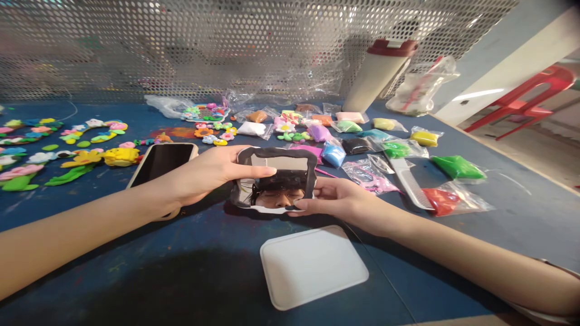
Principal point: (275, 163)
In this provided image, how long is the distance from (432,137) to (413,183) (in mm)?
196

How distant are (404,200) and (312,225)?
16.0 centimetres

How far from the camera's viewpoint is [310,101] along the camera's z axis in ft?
1.49

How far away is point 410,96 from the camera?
39.1 cm

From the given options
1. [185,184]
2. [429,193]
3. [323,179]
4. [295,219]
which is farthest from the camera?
[429,193]

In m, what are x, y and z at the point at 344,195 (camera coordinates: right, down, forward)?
(0.076, 0.047, 0.158)

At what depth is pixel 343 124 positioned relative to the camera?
0.34 metres

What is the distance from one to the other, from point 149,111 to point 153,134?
155 mm

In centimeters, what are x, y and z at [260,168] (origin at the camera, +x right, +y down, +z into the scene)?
(-1.8, 0.9, 16.6)

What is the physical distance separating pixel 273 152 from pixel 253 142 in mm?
148

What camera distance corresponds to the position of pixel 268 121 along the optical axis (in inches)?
14.81

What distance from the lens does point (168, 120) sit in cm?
37.4

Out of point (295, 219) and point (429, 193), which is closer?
point (295, 219)

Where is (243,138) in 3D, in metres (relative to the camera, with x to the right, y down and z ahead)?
(-0.073, -0.074, 0.324)

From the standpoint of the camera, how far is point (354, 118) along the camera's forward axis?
0.37m

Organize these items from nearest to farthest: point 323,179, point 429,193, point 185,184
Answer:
point 185,184
point 323,179
point 429,193

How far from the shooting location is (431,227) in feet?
0.46

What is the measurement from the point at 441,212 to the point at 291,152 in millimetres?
238

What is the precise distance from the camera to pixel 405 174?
0.25 metres

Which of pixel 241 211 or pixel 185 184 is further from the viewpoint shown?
pixel 241 211

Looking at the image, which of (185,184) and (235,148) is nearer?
(185,184)

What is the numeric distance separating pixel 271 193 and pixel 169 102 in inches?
16.19

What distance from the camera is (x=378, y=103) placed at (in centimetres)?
48.0
